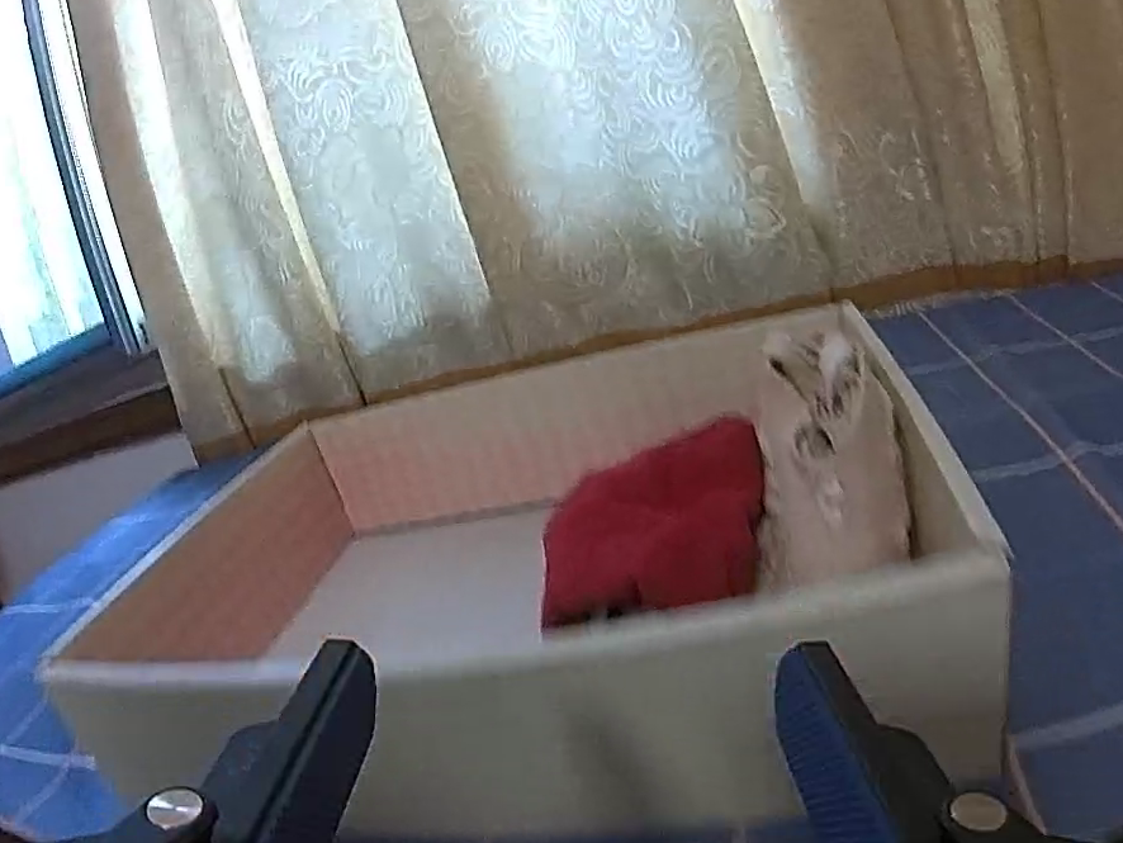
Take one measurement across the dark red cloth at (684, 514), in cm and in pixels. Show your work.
Real size ≈ 8.7 cm
Endpoints: (544, 537), (763, 502)
Size in pixels = √((763 - 544)² + (537 - 502)²) = 222 px
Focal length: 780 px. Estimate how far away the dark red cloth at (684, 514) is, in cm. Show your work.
Distance from the camera = focal length · real size / size in pixels = 780 · 8.7 / 222 = 30.6 cm
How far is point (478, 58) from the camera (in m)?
0.62
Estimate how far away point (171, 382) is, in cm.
84.5
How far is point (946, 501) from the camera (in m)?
0.22
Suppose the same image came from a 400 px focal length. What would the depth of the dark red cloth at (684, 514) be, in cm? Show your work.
Distance from the camera = focal length · real size / size in pixels = 400 · 8.7 / 222 = 15.7 cm
